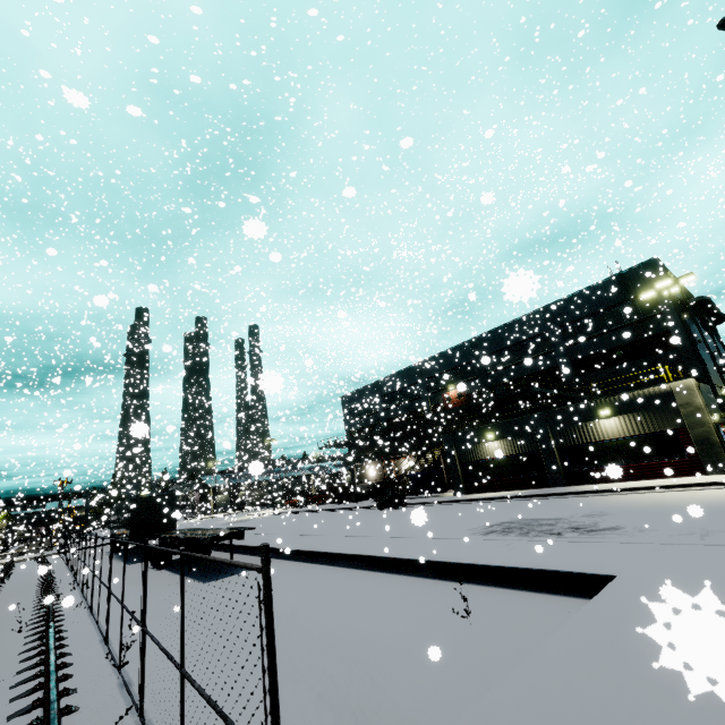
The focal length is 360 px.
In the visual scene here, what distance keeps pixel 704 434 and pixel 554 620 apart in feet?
61.5

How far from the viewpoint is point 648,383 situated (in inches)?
1072

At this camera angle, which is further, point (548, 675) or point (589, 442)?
point (589, 442)

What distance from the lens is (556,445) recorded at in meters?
24.3

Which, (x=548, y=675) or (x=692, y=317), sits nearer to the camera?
(x=548, y=675)

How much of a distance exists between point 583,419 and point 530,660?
22.3 metres

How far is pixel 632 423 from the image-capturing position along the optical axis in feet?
69.6

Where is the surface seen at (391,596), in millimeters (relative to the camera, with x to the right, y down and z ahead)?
(724, 5863, 9086)

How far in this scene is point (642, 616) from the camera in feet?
16.7

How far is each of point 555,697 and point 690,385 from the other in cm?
2201

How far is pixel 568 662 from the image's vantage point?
4.27 m

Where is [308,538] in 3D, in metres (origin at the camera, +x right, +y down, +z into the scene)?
(-2.68, 8.78, 18.08)

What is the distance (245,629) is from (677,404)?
23.1m

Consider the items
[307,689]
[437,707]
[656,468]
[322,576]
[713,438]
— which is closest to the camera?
[437,707]

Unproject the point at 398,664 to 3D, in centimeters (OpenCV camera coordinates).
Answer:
(57, 483, 580)

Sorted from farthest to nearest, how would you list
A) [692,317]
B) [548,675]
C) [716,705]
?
[692,317] > [548,675] > [716,705]

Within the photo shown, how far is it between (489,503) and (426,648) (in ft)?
61.4

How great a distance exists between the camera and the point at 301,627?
7980mm

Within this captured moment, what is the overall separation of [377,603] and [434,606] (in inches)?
59.3

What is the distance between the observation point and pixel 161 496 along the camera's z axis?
2458cm

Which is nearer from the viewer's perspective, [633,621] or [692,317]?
[633,621]

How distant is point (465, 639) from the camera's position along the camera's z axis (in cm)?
627

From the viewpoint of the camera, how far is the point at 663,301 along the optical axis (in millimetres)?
26766
